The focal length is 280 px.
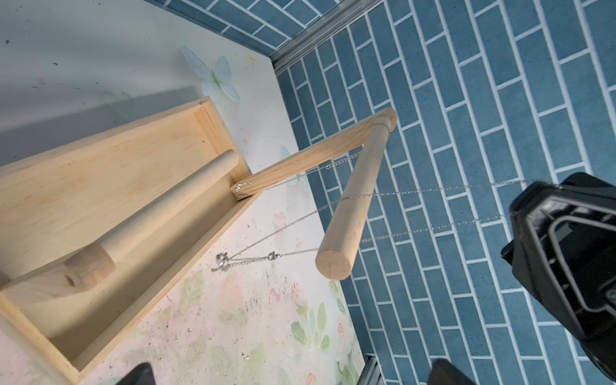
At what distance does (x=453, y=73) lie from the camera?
21.64 inches

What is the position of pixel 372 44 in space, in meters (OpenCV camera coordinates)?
(0.132, -0.289, 0.610)

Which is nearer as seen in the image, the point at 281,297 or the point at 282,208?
the point at 281,297

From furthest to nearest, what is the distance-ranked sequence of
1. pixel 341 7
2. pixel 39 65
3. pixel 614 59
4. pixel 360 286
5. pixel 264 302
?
pixel 360 286 > pixel 341 7 > pixel 614 59 > pixel 264 302 > pixel 39 65

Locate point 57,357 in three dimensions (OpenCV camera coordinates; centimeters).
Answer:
(-17.9, 11.0, 18.4)

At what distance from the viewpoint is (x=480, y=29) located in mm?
523

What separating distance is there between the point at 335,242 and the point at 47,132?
288mm

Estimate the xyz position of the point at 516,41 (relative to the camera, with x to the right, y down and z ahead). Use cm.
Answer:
(34.8, -23.6, 50.3)

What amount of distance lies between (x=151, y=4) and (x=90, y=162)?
249 mm

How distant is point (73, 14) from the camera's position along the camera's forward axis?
11.69 inches

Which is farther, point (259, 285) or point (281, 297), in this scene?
point (281, 297)

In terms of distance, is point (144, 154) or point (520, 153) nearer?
point (144, 154)

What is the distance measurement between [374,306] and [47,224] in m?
0.644

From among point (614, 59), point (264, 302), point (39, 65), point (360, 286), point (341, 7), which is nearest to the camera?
point (39, 65)

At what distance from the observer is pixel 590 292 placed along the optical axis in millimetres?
149

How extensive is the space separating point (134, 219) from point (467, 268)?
61.3 cm

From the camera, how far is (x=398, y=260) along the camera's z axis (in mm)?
642

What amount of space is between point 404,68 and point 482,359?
0.582m

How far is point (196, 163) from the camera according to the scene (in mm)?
382

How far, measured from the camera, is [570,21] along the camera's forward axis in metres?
0.471

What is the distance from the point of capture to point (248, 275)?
0.411 metres

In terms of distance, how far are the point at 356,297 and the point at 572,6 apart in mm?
637

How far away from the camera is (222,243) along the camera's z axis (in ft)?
1.271
